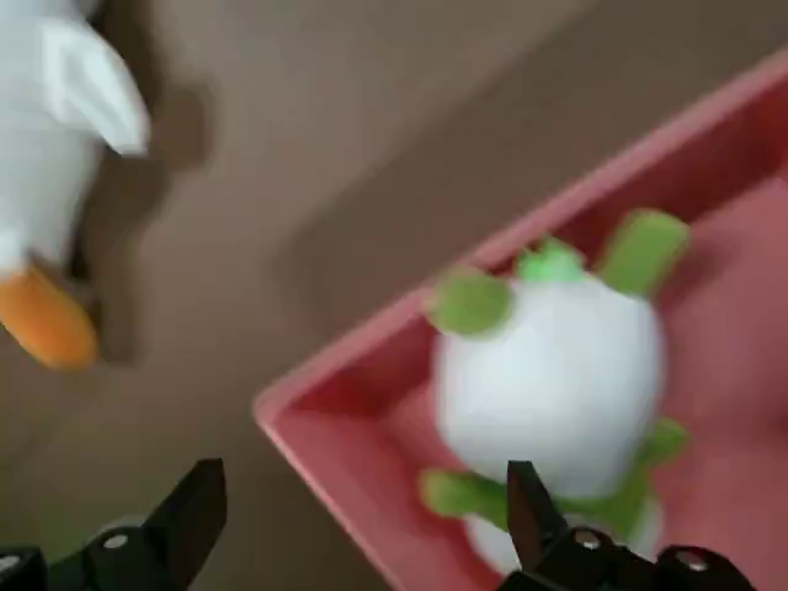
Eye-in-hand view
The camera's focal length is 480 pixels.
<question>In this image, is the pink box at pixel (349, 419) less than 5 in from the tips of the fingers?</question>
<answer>nope</answer>
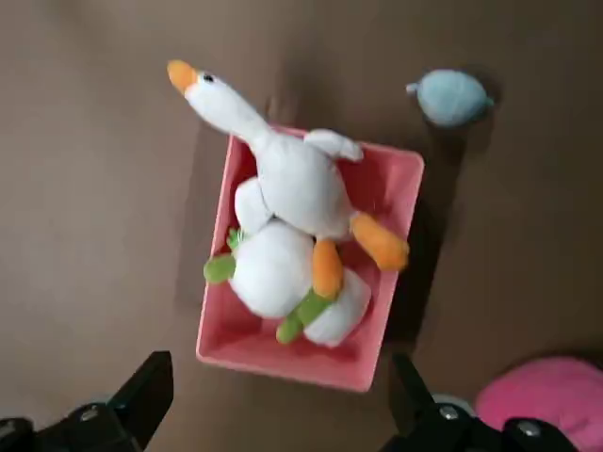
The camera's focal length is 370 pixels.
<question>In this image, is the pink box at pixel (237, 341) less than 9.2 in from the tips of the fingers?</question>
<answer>nope</answer>
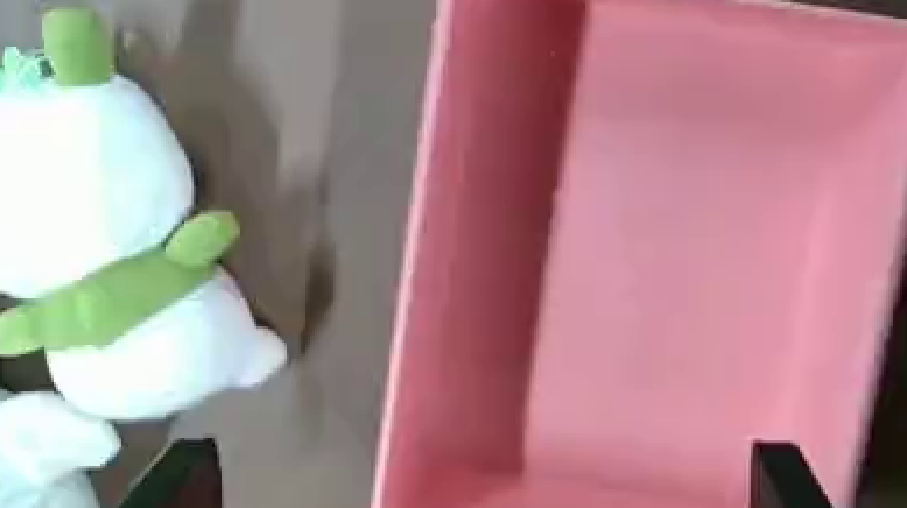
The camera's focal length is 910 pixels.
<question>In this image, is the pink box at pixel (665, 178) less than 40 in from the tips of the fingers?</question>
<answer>yep</answer>
